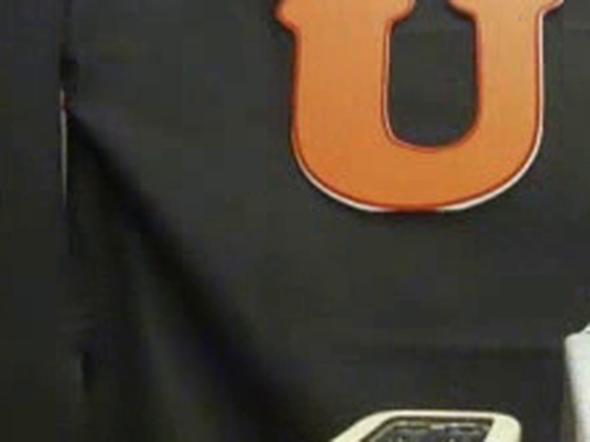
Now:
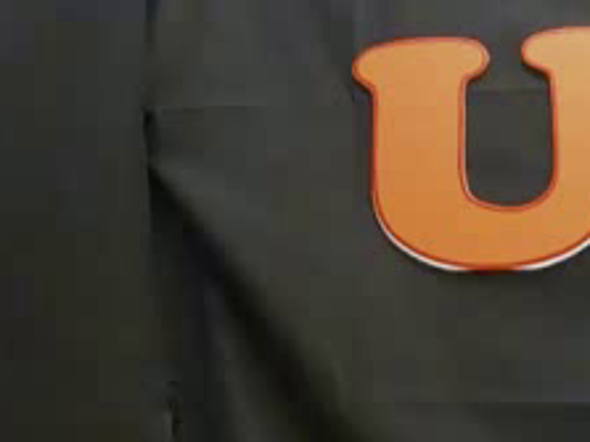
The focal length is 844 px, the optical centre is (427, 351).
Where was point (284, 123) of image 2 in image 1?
[205, 65]
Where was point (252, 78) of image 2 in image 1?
[175, 22]
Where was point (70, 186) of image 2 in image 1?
out of view
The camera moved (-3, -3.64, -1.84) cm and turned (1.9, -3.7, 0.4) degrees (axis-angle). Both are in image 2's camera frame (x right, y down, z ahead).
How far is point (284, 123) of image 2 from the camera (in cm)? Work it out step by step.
Same point in image 1: (205, 65)
Lens distortion: too large to triangulate
Estimated depth ≈ 91.4 cm
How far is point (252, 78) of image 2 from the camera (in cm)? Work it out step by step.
Same point in image 1: (175, 22)
Lens distortion: too large to triangulate
Estimated depth ≈ 91.8 cm
